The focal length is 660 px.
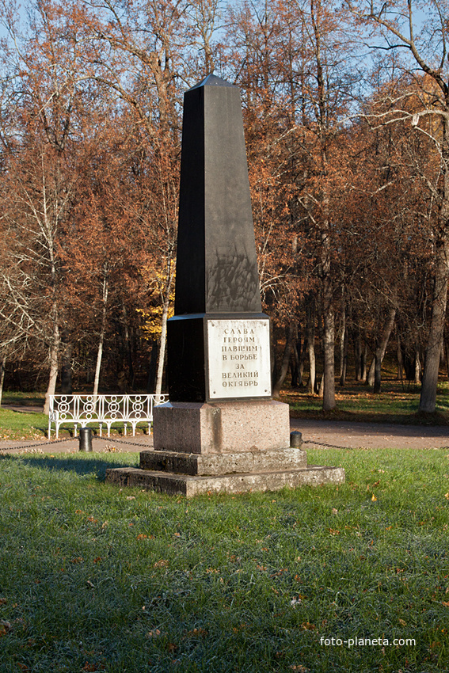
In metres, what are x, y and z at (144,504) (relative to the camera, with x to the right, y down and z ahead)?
(-0.63, 1.33, 5.21)

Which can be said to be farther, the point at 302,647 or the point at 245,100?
the point at 245,100

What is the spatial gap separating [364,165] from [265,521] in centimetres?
1989

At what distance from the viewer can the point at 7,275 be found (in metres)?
23.3

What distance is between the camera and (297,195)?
22.5 m

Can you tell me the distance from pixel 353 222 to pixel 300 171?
2.75 meters

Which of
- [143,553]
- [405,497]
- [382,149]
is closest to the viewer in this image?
[143,553]

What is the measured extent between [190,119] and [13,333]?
1812cm

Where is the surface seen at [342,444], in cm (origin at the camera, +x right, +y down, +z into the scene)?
(250, 229, 1400)

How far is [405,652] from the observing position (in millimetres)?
2908

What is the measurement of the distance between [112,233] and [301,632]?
70.4 feet

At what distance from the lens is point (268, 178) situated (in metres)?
19.7

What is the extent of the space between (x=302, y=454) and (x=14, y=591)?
11.0 ft

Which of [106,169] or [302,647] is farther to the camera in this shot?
[106,169]

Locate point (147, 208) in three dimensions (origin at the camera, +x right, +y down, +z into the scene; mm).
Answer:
(-2334, -3886, 20094)

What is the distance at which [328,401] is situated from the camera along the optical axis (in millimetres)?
22781

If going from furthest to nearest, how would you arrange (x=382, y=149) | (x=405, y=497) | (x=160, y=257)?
1. (x=382, y=149)
2. (x=160, y=257)
3. (x=405, y=497)

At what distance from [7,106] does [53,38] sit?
17.2 ft

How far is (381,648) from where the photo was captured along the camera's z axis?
2936mm

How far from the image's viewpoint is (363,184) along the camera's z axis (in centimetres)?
2062

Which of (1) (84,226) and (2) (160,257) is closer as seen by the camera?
(2) (160,257)

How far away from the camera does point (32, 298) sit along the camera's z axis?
23.7 m

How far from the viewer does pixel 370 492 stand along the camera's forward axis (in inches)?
228
